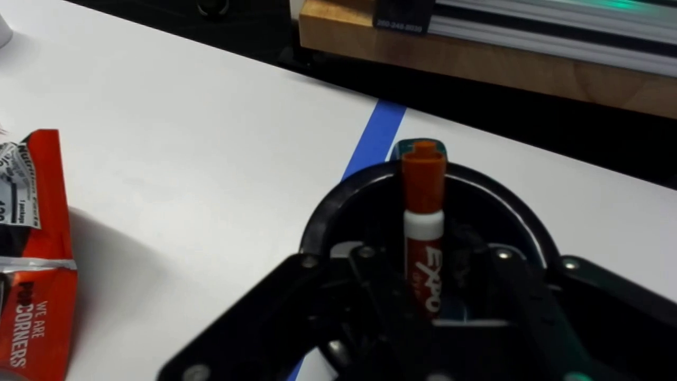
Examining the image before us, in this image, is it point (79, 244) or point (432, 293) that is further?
point (79, 244)

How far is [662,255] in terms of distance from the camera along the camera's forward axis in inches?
10.01

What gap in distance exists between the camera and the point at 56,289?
197mm

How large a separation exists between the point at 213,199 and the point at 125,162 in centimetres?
7.3

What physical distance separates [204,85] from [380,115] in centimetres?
14.5

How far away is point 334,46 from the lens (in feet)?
0.958

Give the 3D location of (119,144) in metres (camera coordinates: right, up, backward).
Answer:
(-0.163, 0.035, -0.285)

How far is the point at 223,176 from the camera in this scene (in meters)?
0.274

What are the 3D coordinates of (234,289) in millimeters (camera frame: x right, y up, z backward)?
(-65, -59, -235)

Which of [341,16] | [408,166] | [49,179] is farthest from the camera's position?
[341,16]

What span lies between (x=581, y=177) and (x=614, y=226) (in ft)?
0.133

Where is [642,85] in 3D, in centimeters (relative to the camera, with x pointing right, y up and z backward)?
(20.4, 7.2, -26.4)

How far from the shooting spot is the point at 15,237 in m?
0.191

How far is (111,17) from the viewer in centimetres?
35.3

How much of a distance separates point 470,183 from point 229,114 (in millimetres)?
201

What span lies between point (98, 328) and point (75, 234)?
0.215 ft

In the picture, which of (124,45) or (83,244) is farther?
(124,45)

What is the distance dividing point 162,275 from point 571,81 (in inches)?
11.88

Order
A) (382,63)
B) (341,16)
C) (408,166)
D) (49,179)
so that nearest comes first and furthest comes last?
(408,166)
(49,179)
(341,16)
(382,63)

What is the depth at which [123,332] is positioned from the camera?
8.69 inches

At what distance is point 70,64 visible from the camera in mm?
322

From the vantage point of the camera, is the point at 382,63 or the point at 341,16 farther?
the point at 382,63

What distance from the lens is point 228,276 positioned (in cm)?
23.8
